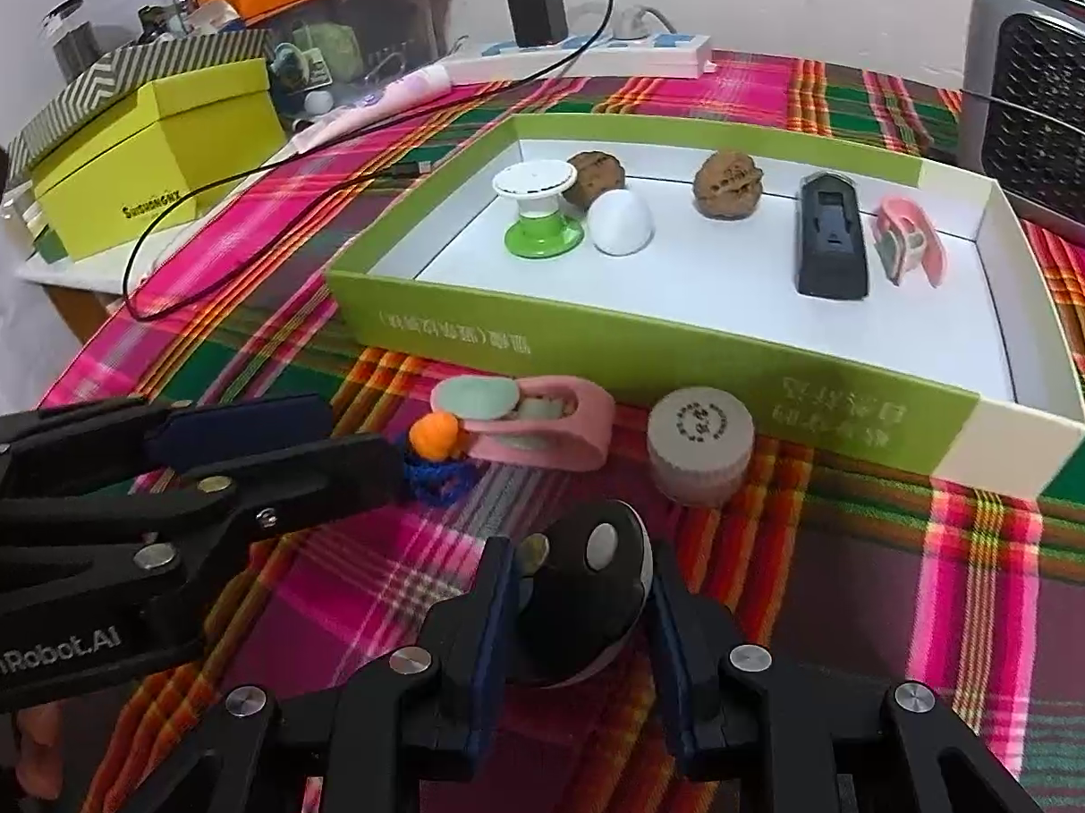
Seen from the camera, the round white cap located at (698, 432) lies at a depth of 13 centimeters.
